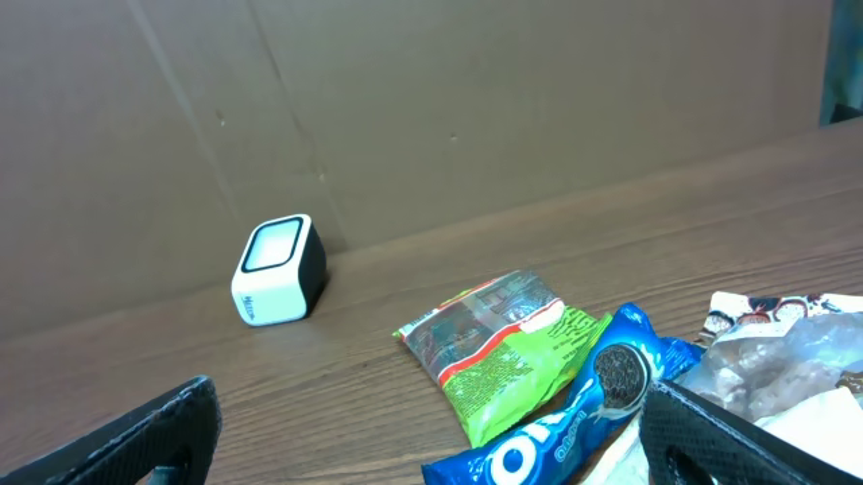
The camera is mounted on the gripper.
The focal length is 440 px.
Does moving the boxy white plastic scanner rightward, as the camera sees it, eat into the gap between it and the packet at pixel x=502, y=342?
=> yes
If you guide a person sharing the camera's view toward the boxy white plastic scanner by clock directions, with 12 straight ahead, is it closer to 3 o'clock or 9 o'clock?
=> 9 o'clock
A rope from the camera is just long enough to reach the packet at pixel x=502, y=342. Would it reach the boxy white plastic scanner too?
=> no
